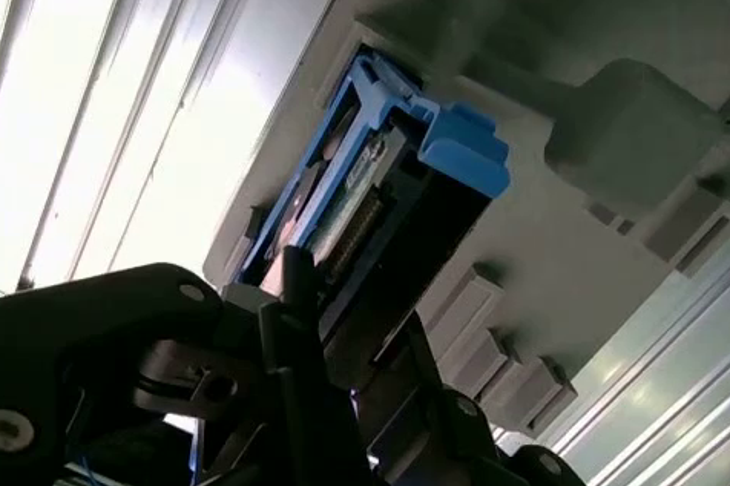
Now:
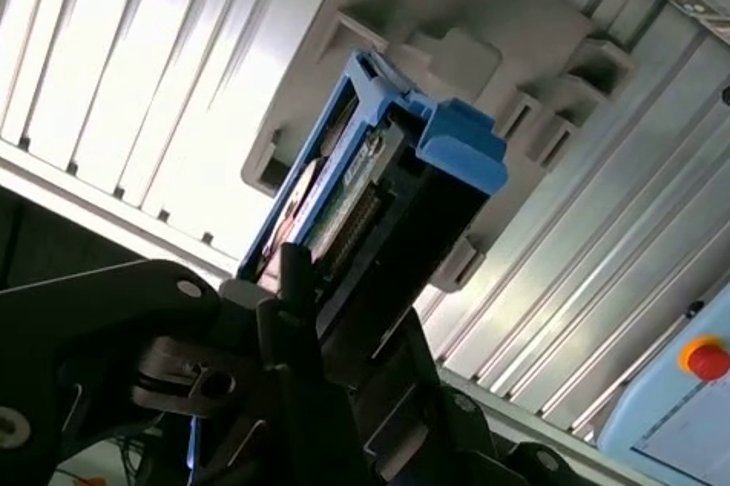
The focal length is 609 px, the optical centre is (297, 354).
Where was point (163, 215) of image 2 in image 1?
hidden
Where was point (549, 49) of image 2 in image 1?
[702, 83]
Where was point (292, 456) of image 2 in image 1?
on the gripper
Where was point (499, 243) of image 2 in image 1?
[590, 364]
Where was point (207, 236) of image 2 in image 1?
hidden
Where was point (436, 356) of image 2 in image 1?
out of view
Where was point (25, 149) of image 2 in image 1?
out of view
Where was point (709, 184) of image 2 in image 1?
out of view
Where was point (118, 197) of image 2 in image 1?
hidden
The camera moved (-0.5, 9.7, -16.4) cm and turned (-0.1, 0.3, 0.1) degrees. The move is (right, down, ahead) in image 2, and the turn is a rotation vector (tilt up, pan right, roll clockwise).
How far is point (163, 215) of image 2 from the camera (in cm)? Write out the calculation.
In image 1: hidden, so can't triangulate
Depth ≈ 50.2 cm
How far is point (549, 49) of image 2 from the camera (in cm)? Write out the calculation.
In image 1: (702, 83)
Lens distortion: small
With the camera's turn undone = (702, 83) rotated by (0.1, -0.3, -0.1) degrees = (697, 82)
Shift in x = 697 - 549 = 148 px
Pixels from centre = 697 - 297 = 400 px
Depth = (focal length · move right - pixels from centre · move ahead) / shift = (609 · (-0.5) - 400 · (-16.4)) / 148 = (-304.5 - (-6560)) / 148 = 6255.5 / 148 = 42.3 cm
